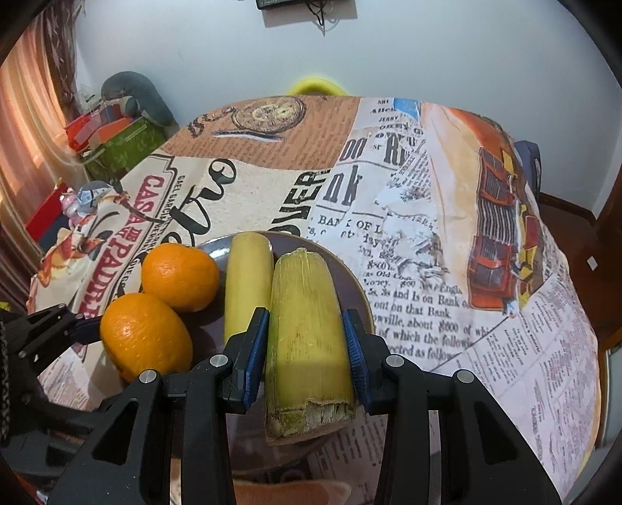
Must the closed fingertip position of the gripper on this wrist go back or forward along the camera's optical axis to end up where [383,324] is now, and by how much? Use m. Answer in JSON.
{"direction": "forward", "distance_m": 0.029}

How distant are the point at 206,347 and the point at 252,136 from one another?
1.028ft

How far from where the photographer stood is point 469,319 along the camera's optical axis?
0.467ft

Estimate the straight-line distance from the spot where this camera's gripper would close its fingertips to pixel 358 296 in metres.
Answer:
0.048

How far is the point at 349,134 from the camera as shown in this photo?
31.2cm

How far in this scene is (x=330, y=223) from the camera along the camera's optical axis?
0.228m

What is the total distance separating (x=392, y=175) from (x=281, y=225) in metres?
0.135

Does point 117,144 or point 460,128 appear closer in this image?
point 460,128

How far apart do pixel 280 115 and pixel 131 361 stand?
1.343ft

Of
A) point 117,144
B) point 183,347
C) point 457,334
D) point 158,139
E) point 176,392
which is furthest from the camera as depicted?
point 158,139

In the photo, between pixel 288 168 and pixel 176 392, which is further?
pixel 288 168

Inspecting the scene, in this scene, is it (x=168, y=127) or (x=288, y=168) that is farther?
(x=168, y=127)

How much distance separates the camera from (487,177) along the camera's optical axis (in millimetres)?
212

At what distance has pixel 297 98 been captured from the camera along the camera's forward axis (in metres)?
0.395

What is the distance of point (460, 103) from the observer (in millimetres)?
767

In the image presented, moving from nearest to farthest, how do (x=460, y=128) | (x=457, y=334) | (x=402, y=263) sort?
(x=457, y=334)
(x=402, y=263)
(x=460, y=128)

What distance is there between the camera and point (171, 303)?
5.56 inches

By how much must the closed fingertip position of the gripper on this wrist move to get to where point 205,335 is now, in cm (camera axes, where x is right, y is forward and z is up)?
(-7.6, 3.6, -2.3)

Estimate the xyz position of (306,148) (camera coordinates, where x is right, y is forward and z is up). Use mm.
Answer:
(4, 316, 154)

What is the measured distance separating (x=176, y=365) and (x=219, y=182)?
9.79 inches

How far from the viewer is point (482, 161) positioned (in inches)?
8.78

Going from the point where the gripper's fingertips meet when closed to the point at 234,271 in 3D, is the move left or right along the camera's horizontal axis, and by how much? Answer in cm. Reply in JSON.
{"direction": "left", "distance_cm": 5.0}

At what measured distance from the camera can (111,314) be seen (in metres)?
0.105

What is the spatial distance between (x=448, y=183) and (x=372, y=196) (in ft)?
0.288

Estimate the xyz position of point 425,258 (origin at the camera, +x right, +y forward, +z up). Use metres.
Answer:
(0.102, 0.183, -0.001)

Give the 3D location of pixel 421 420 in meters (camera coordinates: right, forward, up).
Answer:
(0.031, 0.048, -0.044)

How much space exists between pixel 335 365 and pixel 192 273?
4.38 inches
